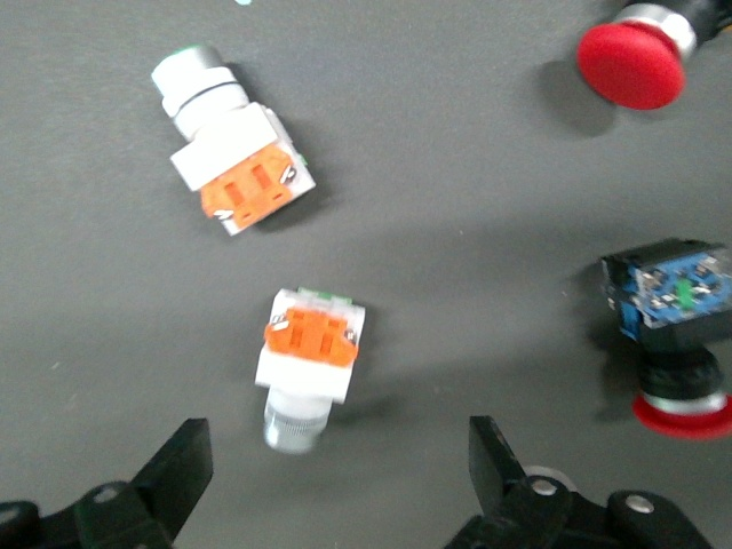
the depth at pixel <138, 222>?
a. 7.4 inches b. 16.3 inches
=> a
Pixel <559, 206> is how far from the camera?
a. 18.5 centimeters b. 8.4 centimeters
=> a
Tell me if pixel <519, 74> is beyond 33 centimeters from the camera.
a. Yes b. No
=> b
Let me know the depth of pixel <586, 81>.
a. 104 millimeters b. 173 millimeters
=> b
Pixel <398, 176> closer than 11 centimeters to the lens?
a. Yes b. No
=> b
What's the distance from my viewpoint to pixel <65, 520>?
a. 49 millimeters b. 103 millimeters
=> b
